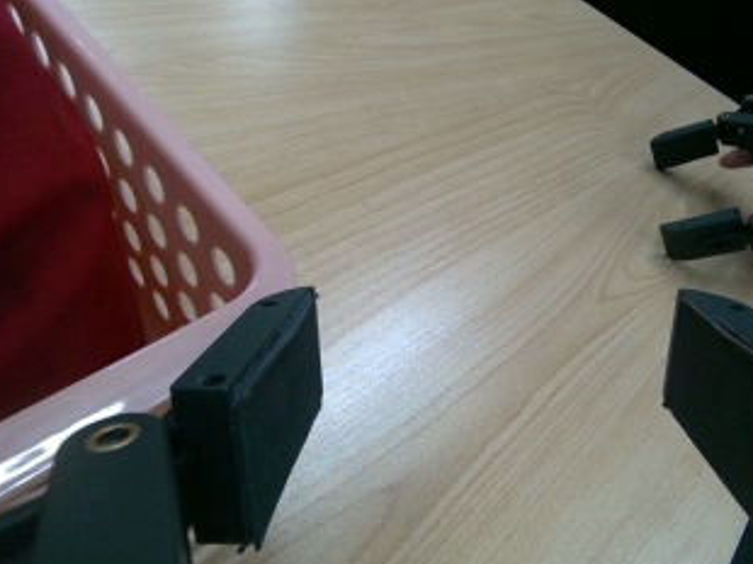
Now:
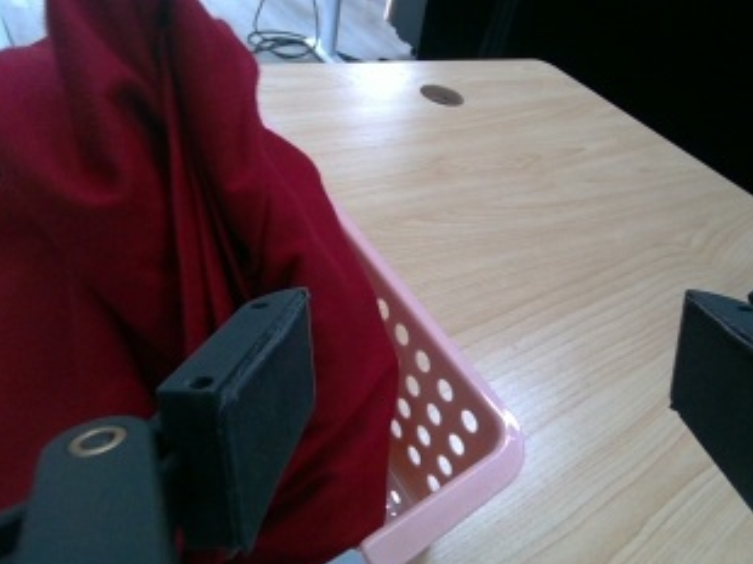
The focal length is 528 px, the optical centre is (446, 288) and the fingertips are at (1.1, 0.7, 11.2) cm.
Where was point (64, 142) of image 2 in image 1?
out of view
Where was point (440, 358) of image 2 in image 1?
[178, 180]
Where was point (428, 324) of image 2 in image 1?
[164, 136]
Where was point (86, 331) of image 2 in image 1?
out of view
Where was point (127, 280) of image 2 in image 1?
out of view
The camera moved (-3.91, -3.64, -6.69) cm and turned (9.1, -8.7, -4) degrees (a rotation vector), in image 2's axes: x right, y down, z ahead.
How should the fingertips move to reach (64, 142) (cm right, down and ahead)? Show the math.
In image 1: out of view, so can't triangulate
Estimated depth ≈ 11.9 cm
Right of the camera = (x - centre x) · depth / focal length = (64 - 446) · 11.9 / 528 = -8.6 cm
Down from the camera = (y - centre y) · depth / focal length = (142 - 288) · 11.9 / 528 = -3.3 cm
From the fingertips = (right, down, depth) - fingertips = (-8.6, -3.3, 11.9) - (1.1, 0.7, 11.2) = (-9.7, -4.0, 0.7) cm
Is that point where the fingertips would close? no
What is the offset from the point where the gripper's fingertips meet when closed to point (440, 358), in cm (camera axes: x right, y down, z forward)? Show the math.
In image 1: (178, 180)
Lens distortion: small
Without the rotation = (178, 180) rotated by (-9.1, 8.7, 4) degrees = (281, 255)
Disparity in x = 281 - 440 = -159 px
Pixels from centre = 281 - 446 = -165 px
Depth = (focal length · move right - pixels from centre · move ahead) / disparity = (528 · (-3.91) - (-165) · (-6.69)) / (-159) = (-2064.48 - 1103.85) / (-159) = -3168.33 / (-159) = 19.9 cm
Right of the camera = (x - centre x) · depth / focal length = (440 - 446) · 19.9 / 528 = -0.2 cm
Down from the camera = (y - centre y) · depth / focal length = (358 - 288) · 19.9 / 528 = 2.6 cm
From the fingertips = (right, down, depth) - fingertips = (-0.2, 2.6, 19.9) - (1.1, 0.7, 11.2) = (-1.3, 1.9, 8.7) cm
Is that point where the fingertips would close? no
